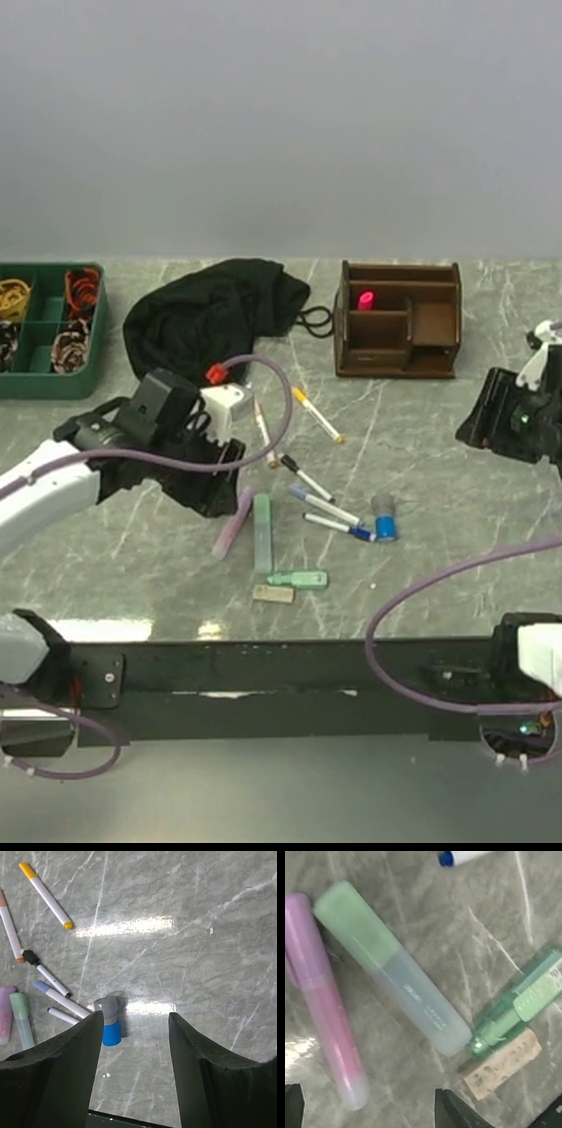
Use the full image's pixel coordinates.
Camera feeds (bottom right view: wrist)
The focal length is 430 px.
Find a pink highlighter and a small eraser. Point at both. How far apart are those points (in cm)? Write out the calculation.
Pink highlighter: at (318, 1003), depth ≈ 21.9 cm
Small eraser: at (501, 1079), depth ≈ 27.5 cm
Gap across the image ≈ 11.7 cm
Depth gap = 27.5 − 21.9 = 5.6 cm
Distance = √(gap across the image² + depth gap²) = √(11.7² + 5.6²) = 13.0 cm
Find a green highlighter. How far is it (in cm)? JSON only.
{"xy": [389, 964], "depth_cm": 22.8}
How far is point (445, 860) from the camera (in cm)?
23.2
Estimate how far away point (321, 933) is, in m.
0.230
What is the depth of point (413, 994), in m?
0.237
